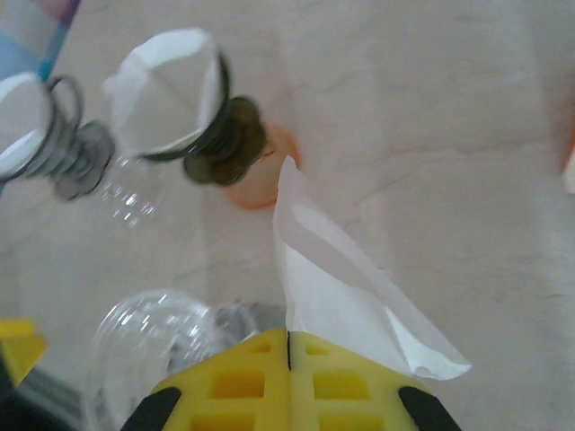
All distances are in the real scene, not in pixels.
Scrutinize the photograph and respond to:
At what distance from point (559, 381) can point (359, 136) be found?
27.8 centimetres

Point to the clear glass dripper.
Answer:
(148, 345)

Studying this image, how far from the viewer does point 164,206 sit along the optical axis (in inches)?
18.40

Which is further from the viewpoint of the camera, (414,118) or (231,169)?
(414,118)

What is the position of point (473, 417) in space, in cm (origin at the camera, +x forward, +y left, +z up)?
(28.6, -15.6, -16.4)

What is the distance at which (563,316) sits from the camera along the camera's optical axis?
28.1cm

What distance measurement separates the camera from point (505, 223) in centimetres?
31.4

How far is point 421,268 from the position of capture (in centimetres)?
33.1

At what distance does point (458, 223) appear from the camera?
0.33 metres

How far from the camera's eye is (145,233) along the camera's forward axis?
0.47m

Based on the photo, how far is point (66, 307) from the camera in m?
0.49

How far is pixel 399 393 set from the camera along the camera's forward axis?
0.06 meters

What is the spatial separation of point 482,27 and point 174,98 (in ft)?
1.06

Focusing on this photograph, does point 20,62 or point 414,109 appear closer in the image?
point 414,109

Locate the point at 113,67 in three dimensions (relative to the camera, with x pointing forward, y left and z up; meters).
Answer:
(0.587, 0.284, 0.250)

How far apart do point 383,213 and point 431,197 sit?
48mm

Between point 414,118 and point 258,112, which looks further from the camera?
point 414,118

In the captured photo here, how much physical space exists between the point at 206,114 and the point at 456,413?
1.026ft
